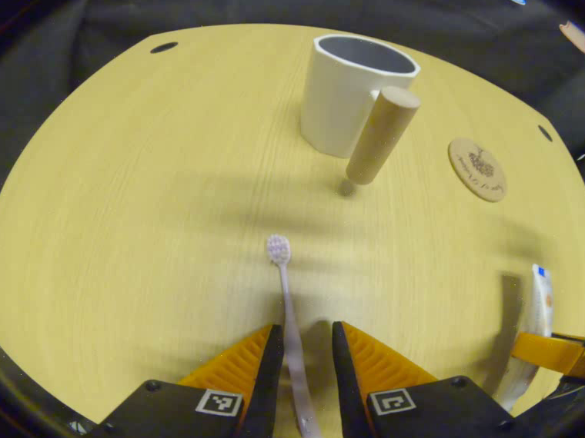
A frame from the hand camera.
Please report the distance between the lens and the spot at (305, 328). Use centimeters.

15.5cm

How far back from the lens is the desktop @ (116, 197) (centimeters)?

18.9cm

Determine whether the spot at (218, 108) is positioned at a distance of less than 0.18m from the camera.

No

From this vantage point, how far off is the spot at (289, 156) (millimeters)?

218mm

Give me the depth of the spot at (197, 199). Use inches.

7.6in

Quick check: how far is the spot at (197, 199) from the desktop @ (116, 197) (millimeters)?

87mm

